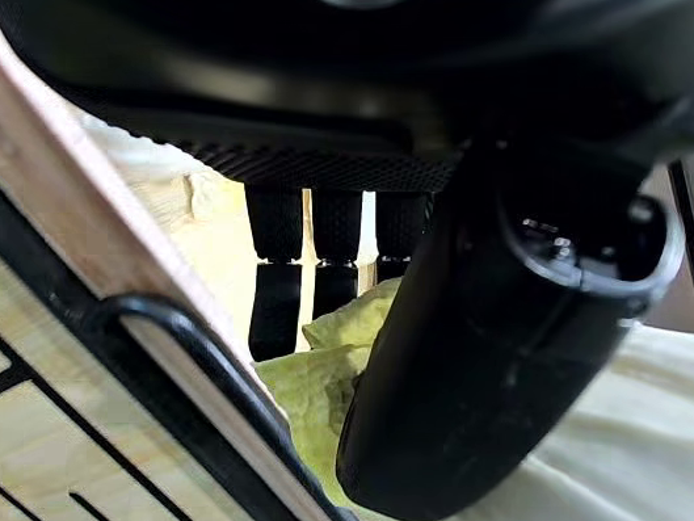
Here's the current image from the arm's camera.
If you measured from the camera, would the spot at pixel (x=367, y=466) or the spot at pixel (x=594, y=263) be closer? The spot at pixel (x=594, y=263)
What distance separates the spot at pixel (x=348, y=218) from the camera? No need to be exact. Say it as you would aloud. Fourteen centimetres
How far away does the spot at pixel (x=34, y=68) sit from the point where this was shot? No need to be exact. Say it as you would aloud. Six centimetres
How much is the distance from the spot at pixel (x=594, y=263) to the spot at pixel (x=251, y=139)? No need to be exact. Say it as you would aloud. Five centimetres
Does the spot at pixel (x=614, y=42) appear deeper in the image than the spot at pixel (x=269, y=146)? No
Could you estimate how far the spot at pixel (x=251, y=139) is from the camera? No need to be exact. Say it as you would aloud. Seven centimetres
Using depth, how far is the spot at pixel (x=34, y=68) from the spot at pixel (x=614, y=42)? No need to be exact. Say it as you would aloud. Seven centimetres
